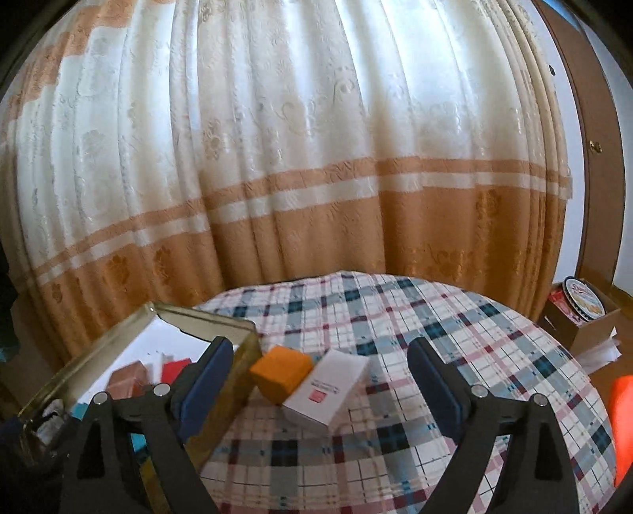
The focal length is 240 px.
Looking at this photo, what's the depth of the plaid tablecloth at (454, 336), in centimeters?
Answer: 22.6 cm
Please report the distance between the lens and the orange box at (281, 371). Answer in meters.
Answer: 0.185 m
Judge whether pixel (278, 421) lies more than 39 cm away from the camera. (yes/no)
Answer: No
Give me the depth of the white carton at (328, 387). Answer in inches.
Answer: 6.9 in
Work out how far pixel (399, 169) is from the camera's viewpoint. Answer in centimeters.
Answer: 39.7 cm
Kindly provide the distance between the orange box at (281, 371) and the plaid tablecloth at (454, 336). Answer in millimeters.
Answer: 182 mm
